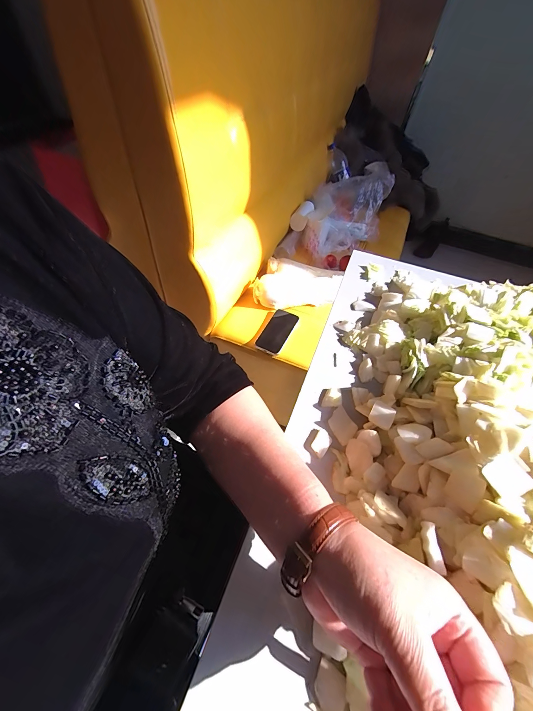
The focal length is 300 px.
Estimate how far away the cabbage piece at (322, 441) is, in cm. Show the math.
Opposite edges: (326, 430), (315, 455)
Physical span across the view ≈ 2.9 cm
Apparent span = sqrt((326 - 315)^2 + (455 - 430)^2) = 27 px
Distance from the camera = focal length * physical span / apparent span = 300 * 2.9 / 27 = 32.2 cm
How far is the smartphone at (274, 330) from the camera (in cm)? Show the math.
Opposite edges: (289, 312), (264, 351)
Physical span across the view ≈ 13.7 cm
Apparent span = sqrt((289 - 264)^2 + (351 - 312)^2) = 46 px
Distance from the camera = focal length * physical span / apparent span = 300 * 13.7 / 46 = 89.3 cm
